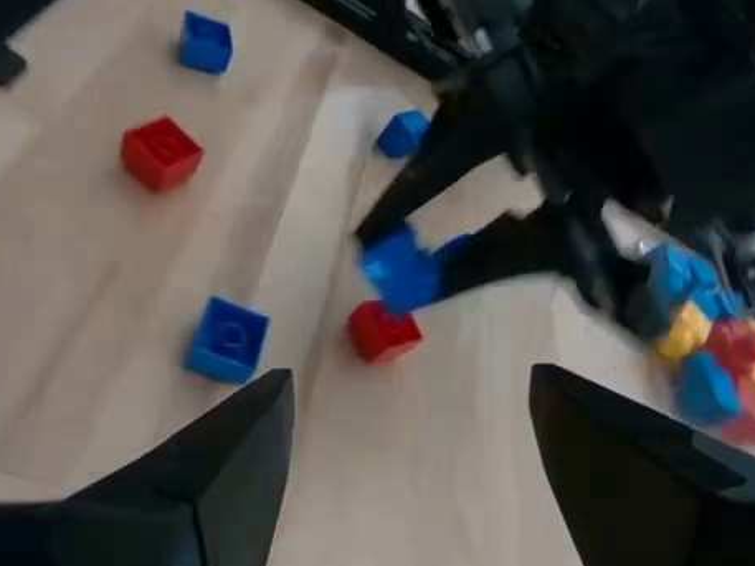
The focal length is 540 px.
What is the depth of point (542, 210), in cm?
23.3
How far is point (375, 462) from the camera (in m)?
0.287
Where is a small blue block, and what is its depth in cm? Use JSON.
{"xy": [232, 329], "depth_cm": 26.4}
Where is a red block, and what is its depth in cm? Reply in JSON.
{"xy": [162, 154], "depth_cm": 29.9}
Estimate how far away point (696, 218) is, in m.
0.172
